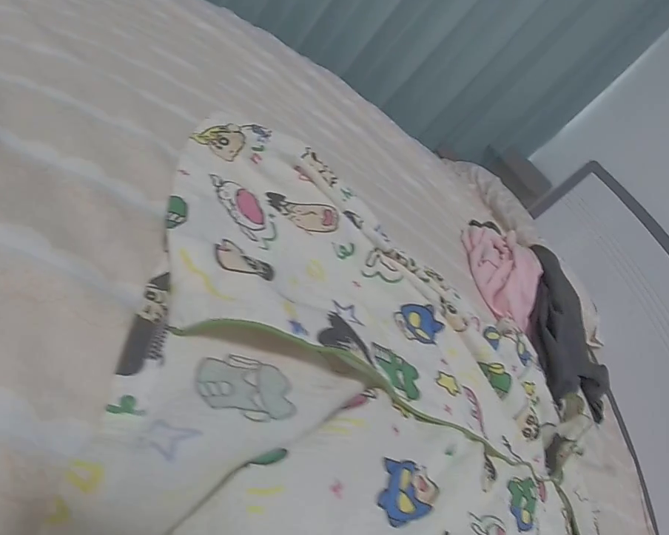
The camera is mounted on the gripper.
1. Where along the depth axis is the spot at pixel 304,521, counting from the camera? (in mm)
128 mm
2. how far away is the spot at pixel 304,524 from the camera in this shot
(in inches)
5.0 in
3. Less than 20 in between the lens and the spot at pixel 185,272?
yes
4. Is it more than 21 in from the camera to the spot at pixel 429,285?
no
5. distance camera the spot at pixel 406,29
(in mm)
1413 mm
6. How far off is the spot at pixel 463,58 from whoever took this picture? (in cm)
152.1 cm
